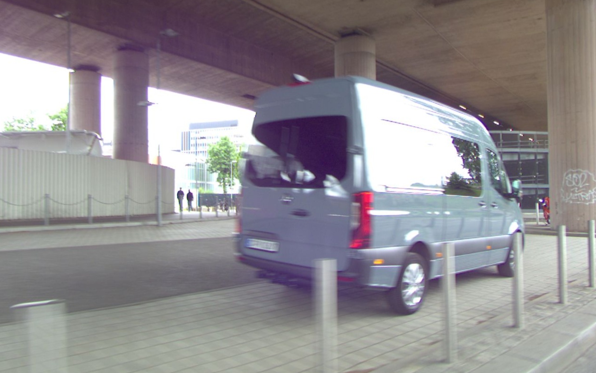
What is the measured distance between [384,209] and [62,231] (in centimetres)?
1036

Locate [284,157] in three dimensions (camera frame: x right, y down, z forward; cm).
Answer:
(-16, -32, 536)

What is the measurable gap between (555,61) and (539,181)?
21.4m

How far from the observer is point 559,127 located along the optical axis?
18080 mm

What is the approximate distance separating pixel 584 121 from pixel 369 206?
51.2 ft

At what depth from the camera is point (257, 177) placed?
19.7 ft

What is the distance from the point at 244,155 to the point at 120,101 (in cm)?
2025

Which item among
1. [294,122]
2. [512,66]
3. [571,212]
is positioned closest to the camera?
[294,122]

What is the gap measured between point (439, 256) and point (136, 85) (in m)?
21.5

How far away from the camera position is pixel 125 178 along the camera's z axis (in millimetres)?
21200

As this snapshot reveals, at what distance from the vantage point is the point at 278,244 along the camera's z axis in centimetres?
550

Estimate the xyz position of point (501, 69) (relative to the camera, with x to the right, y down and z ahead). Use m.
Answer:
(12.61, -7.09, 31.24)

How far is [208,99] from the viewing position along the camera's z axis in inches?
1457

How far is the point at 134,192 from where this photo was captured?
2176 centimetres

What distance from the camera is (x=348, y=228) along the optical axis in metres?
4.91

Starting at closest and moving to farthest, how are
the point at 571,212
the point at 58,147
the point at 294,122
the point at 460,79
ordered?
the point at 294,122
the point at 571,212
the point at 58,147
the point at 460,79

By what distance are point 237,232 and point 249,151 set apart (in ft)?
3.34

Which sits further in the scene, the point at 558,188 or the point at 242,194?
the point at 558,188

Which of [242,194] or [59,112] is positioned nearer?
[242,194]

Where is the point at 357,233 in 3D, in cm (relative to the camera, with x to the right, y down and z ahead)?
(60, 47, 496)

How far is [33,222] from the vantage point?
14.9 metres

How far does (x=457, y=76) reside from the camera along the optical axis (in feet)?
108
